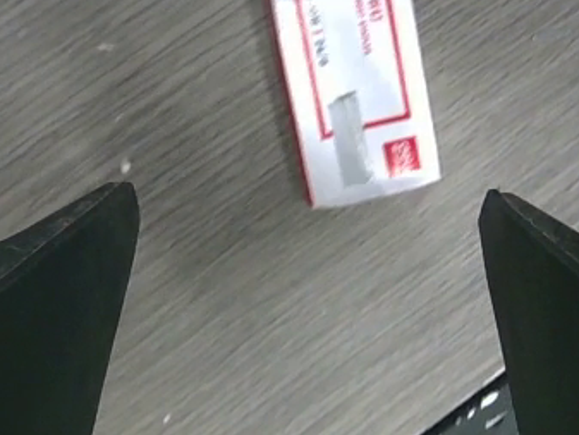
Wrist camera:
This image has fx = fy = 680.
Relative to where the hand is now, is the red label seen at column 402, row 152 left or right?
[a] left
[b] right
b
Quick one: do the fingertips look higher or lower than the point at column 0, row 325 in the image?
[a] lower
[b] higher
b
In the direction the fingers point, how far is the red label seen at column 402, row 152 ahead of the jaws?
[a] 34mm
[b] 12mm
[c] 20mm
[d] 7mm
a
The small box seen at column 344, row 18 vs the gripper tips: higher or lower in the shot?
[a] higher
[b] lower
a
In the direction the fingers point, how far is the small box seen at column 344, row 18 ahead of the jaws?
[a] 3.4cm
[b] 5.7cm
b
